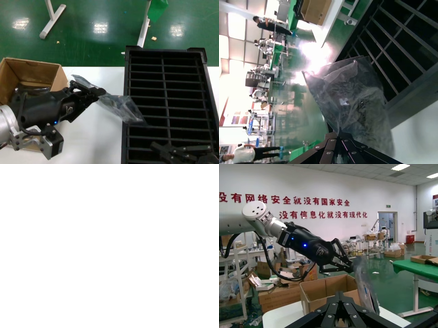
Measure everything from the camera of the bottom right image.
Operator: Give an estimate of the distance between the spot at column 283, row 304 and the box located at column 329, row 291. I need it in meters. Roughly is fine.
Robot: 1.3
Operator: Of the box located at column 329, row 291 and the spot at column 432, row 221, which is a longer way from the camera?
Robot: spot at column 432, row 221
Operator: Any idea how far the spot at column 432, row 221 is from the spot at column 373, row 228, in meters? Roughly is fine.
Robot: 4.3
